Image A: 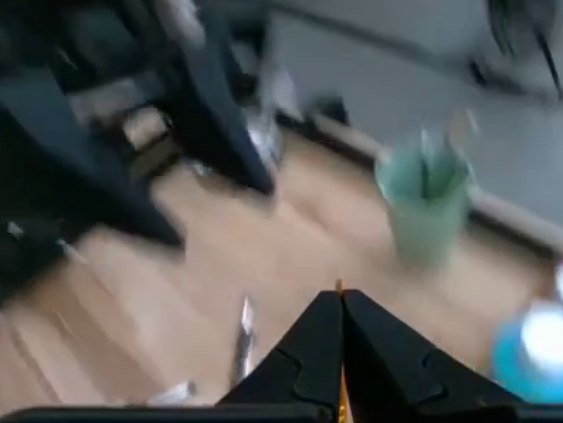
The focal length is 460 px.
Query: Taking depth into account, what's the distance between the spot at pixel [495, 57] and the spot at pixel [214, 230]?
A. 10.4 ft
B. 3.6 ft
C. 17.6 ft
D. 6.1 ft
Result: D. 6.1 ft
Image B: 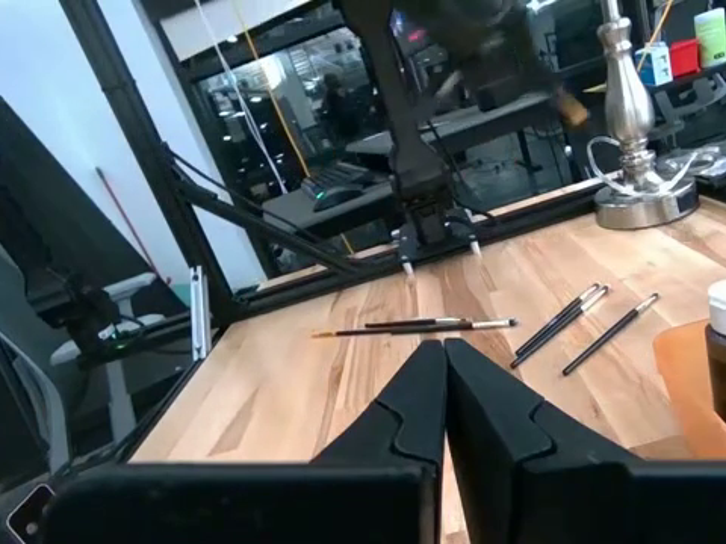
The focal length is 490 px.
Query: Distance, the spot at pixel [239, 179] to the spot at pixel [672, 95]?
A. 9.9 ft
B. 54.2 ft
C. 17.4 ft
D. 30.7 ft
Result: A. 9.9 ft
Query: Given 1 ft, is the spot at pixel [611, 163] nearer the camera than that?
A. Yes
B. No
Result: B. No
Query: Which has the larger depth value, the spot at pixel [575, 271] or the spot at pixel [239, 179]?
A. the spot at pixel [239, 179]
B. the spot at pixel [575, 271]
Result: A. the spot at pixel [239, 179]
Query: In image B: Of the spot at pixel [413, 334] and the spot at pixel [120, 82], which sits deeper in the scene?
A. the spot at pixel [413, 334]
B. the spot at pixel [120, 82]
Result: B. the spot at pixel [120, 82]
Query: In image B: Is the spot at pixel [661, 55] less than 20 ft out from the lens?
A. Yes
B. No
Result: A. Yes
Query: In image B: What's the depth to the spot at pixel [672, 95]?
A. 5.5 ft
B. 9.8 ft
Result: B. 9.8 ft
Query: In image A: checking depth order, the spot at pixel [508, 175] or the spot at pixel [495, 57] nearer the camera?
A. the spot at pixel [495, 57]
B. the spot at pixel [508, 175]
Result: B. the spot at pixel [508, 175]
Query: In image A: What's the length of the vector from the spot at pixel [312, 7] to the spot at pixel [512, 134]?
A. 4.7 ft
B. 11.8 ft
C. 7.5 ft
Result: A. 4.7 ft
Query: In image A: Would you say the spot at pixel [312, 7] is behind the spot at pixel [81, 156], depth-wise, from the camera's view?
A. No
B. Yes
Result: B. Yes
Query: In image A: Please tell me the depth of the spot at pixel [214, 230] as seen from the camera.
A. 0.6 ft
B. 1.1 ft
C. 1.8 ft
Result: C. 1.8 ft
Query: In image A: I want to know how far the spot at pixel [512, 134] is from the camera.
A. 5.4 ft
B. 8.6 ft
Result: A. 5.4 ft
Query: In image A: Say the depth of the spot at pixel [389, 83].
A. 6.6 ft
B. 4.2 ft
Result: A. 6.6 ft
